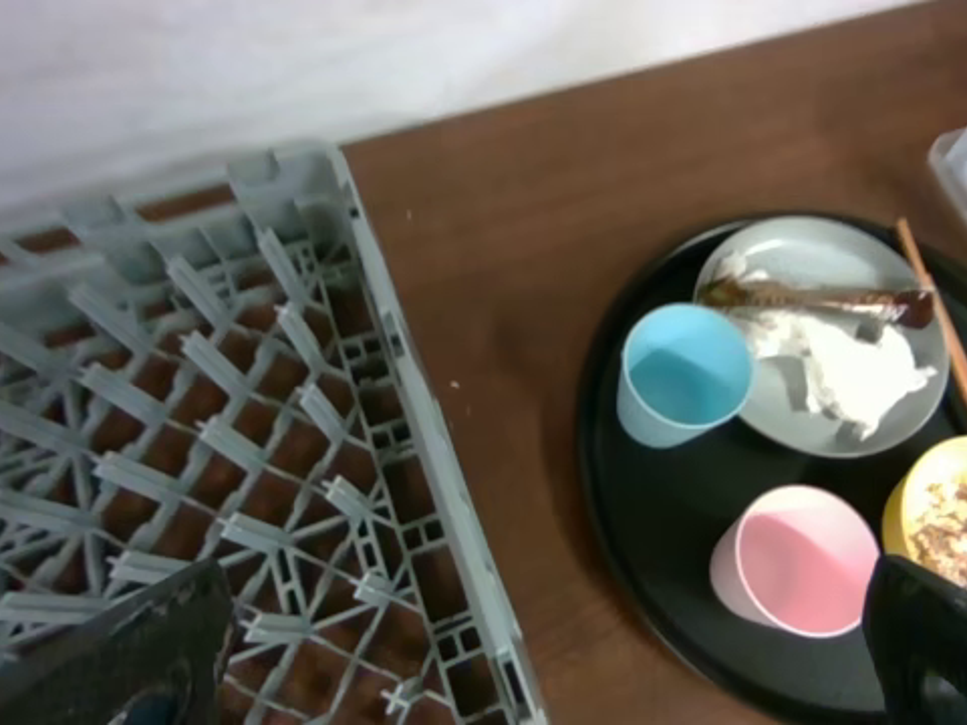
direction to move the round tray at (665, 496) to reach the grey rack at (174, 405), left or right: left
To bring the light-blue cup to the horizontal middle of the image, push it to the left.
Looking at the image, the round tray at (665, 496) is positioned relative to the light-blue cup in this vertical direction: down.
